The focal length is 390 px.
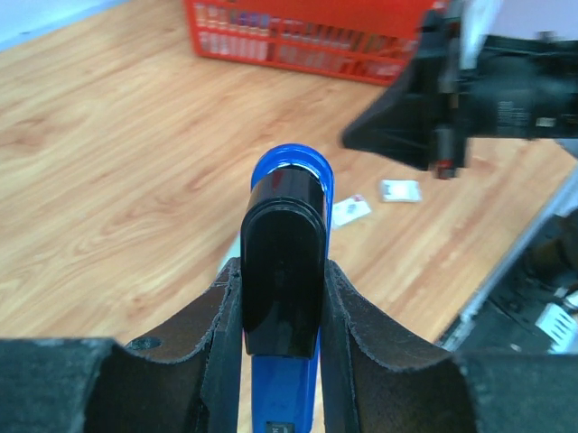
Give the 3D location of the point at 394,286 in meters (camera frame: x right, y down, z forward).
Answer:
(0.139, 0.092, 0.514)

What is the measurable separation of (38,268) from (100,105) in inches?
9.62

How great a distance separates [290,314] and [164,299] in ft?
1.192

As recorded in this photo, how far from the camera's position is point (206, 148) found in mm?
554

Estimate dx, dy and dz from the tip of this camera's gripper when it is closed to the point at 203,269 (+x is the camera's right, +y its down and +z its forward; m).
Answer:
(-0.103, 0.046, 0.331)

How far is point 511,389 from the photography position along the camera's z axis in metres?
0.031

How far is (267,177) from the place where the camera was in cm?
13.5

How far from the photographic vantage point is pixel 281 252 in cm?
12.1

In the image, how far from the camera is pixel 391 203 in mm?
568

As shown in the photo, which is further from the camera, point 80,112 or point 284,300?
point 80,112

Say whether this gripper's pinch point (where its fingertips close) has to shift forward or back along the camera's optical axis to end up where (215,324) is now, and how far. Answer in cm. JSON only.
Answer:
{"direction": "back", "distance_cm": 6.5}

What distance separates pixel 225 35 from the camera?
571mm

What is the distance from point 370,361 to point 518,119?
226 millimetres

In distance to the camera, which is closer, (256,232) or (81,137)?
(256,232)

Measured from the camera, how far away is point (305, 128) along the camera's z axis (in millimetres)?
599

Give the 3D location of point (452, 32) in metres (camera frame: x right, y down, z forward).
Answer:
(0.096, -0.109, 0.230)

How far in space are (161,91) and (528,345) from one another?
621 mm

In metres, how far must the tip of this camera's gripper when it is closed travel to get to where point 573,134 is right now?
0.199

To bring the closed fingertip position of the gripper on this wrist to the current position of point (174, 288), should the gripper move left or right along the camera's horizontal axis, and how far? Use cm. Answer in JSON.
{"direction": "left", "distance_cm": 13.4}

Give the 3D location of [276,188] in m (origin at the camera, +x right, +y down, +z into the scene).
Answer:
(-0.004, -0.009, 0.124)

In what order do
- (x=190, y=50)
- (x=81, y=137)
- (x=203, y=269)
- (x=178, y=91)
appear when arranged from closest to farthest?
(x=203, y=269) < (x=81, y=137) < (x=178, y=91) < (x=190, y=50)

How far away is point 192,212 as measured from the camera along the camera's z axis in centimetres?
50.9

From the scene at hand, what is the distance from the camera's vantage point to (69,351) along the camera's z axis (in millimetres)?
33

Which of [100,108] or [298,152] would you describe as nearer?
[298,152]

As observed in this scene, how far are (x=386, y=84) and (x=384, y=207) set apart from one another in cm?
23.1

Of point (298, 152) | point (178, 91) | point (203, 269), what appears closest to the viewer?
point (298, 152)

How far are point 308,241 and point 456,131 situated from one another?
172mm
